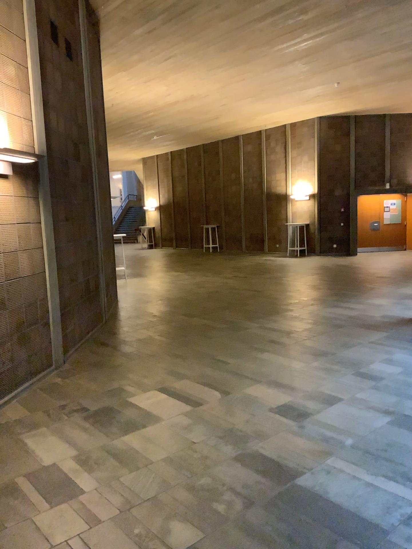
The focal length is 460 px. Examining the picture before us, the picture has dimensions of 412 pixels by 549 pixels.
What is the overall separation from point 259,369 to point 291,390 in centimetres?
62

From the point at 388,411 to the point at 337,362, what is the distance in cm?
115

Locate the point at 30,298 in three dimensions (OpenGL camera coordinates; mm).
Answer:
(-1682, -285, -4379)

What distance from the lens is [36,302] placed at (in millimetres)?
4477

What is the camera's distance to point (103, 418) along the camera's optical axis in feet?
11.8

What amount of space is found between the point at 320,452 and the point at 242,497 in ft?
2.27

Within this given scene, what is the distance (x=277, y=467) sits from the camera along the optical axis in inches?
111

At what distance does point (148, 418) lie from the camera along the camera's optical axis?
358 centimetres

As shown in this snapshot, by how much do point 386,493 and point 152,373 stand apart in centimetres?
259

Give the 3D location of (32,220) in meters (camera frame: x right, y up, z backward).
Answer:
(-1.68, 0.46, -4.43)

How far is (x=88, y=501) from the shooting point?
2539 millimetres

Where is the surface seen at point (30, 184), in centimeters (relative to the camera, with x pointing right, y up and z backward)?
(-169, 81, -441)

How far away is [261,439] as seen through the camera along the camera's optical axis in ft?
10.4

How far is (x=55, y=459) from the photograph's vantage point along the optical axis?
3.01 m

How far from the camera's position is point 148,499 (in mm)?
2543

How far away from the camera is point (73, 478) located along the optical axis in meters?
2.77
